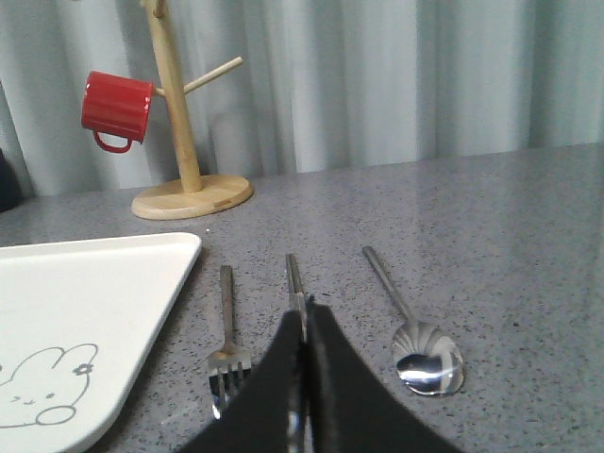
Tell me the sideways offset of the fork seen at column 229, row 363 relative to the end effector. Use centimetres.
4.2 to the left
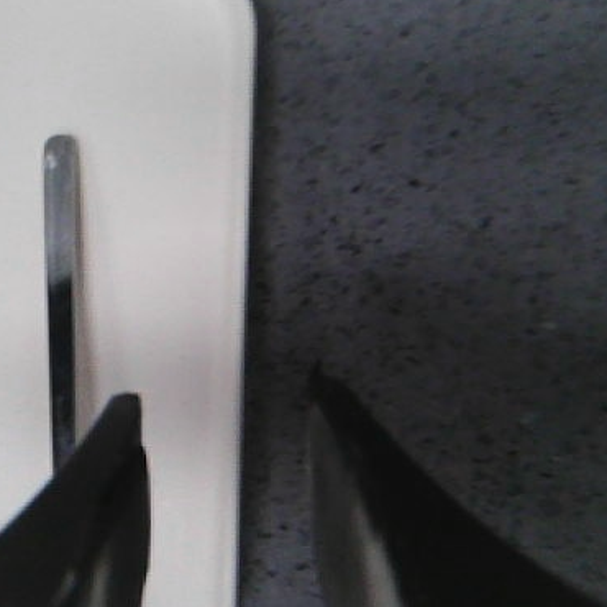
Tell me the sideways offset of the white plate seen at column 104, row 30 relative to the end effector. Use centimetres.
3.5 to the left
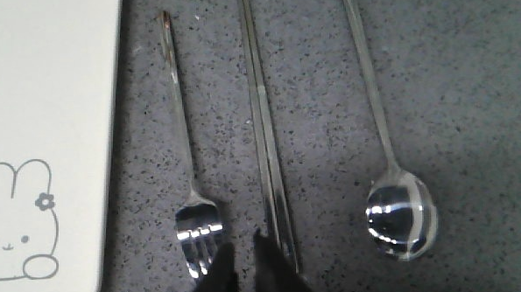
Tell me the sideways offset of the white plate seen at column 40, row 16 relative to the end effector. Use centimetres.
14.2 to the left
